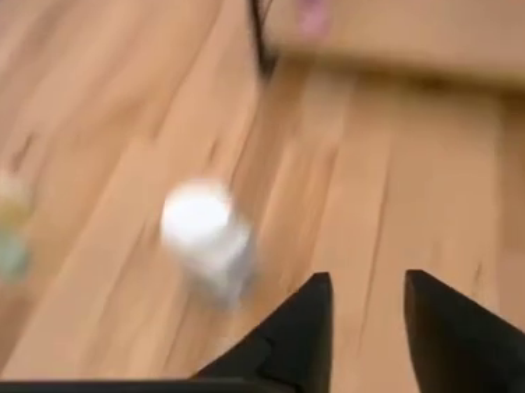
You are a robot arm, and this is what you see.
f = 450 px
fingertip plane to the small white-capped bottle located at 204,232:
132 mm
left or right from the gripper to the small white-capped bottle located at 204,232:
left
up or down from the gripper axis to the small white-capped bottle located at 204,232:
down
